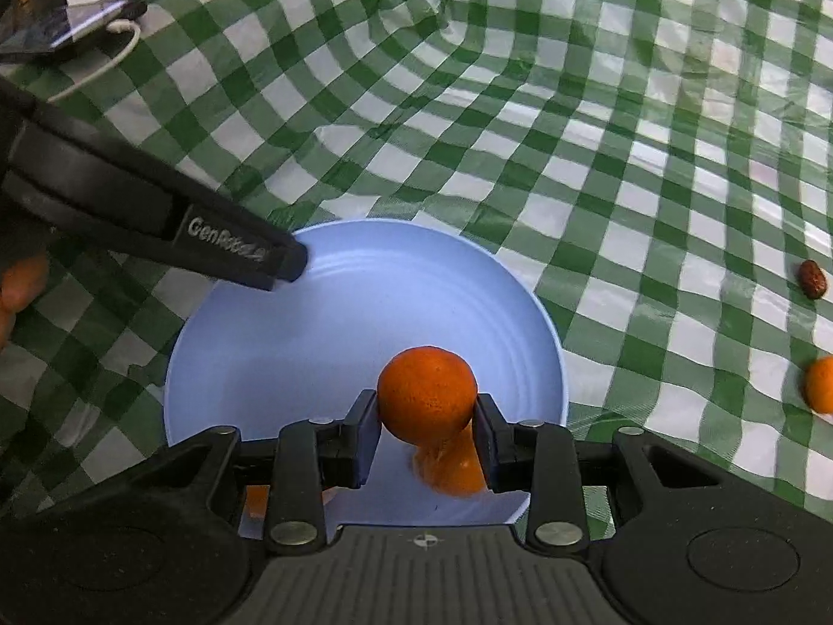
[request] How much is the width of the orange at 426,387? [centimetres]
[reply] 3.1 centimetres
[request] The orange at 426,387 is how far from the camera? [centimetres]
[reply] 13.6 centimetres
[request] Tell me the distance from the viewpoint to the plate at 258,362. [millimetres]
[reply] 232 millimetres
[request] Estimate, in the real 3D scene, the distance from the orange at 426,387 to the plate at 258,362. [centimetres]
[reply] 13.2 centimetres
